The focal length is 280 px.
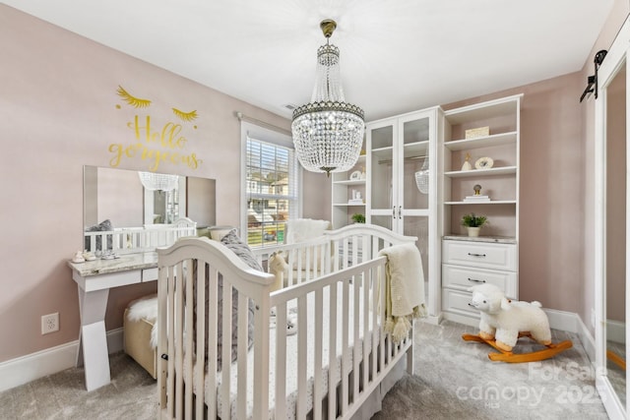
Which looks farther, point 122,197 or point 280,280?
point 122,197

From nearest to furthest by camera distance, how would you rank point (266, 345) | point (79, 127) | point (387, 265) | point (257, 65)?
point (266, 345), point (387, 265), point (79, 127), point (257, 65)

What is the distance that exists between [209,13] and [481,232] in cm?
306

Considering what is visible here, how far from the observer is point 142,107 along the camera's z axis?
2.26m

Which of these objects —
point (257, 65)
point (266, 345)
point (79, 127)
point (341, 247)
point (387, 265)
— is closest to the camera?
point (266, 345)

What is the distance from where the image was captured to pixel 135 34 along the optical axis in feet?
6.36

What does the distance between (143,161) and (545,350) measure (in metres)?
3.42

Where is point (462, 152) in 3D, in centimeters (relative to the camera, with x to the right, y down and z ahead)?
(162, -63, 310)

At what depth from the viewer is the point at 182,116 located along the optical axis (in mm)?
2521

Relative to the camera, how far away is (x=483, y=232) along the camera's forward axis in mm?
2961

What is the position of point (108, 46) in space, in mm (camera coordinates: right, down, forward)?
(-1515, -1201, 2070)

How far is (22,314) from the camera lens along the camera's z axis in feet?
5.80

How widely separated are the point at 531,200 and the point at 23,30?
4.12 meters

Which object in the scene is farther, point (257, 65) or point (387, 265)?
point (257, 65)

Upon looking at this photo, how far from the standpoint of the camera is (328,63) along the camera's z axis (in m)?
1.76

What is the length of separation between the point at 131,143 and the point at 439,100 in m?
2.98

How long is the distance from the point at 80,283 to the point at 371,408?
6.15ft

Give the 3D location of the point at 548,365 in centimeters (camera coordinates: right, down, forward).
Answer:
(165, 110, 198)

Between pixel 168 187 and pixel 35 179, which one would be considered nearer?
pixel 35 179

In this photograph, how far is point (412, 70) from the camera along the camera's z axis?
7.81 feet

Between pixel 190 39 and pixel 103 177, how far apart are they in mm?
1181

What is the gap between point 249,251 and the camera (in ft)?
4.93

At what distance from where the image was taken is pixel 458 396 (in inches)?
65.3
